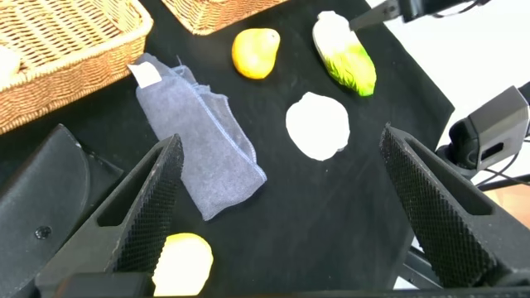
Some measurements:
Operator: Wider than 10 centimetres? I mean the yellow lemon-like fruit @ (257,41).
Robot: no
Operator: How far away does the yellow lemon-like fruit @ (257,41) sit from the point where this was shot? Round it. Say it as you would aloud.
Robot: thirty-eight centimetres
